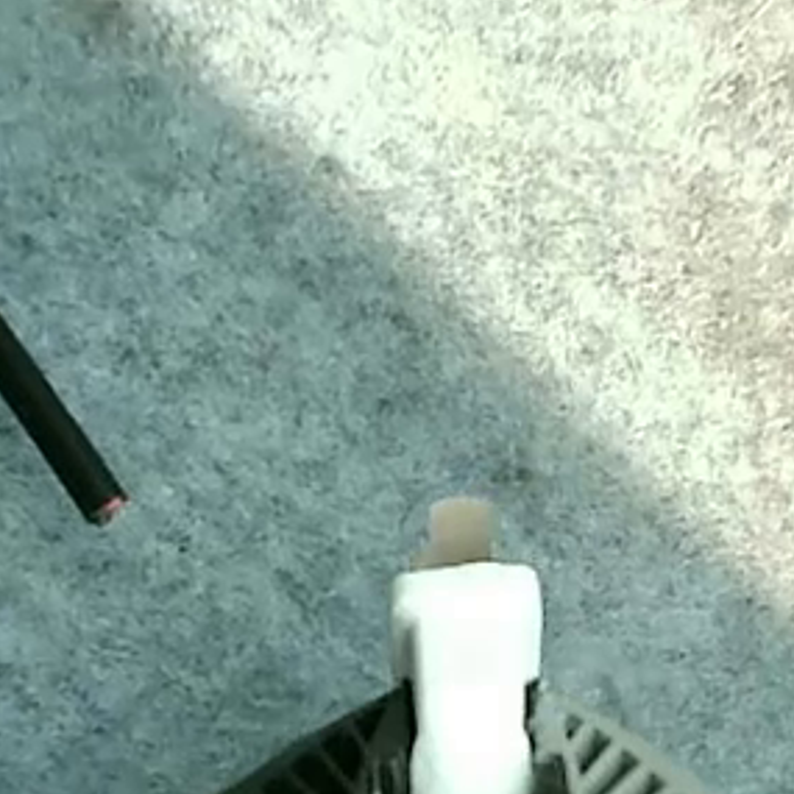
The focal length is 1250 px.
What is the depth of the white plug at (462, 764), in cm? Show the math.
Real span ≈ 1.2 cm
Opposite edges: (410, 764), (530, 764)
Span in pixels = 530 - 410 = 120 px
Depth = focal length * real span / span in pixels = 1250 * 1.2 / 120 = 12.5 cm
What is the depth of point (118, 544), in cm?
17.6
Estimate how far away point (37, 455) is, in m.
0.171
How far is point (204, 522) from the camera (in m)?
0.177
